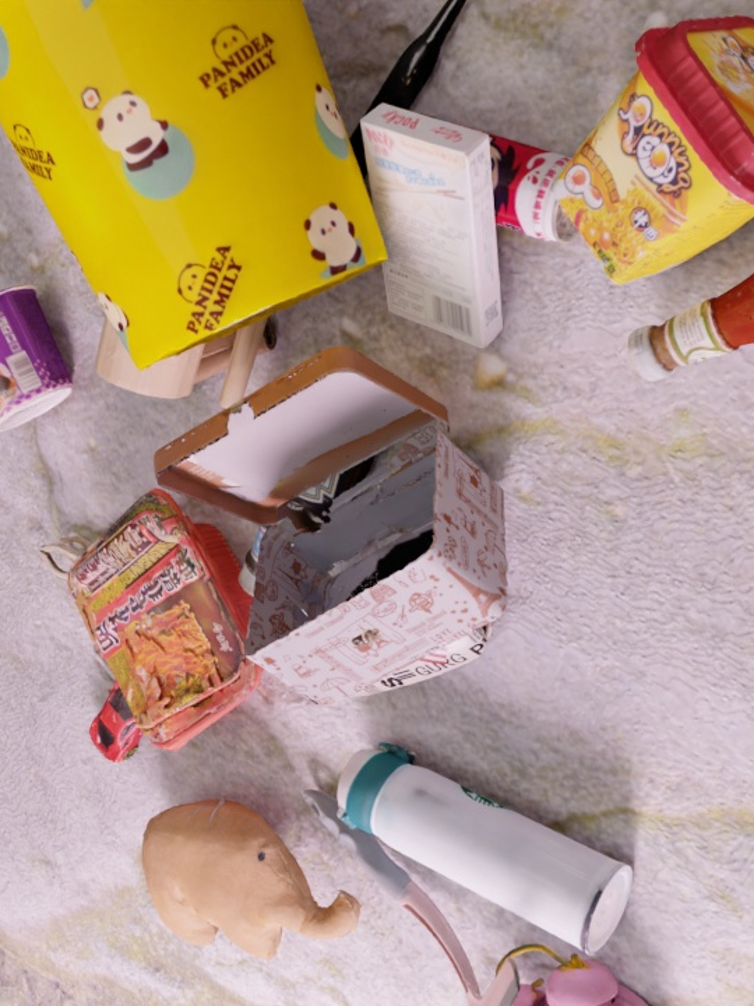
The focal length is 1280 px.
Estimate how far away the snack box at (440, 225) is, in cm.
84.1
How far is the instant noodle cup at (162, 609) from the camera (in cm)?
107.7
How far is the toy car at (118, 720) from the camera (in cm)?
118.2
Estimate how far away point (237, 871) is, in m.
1.04
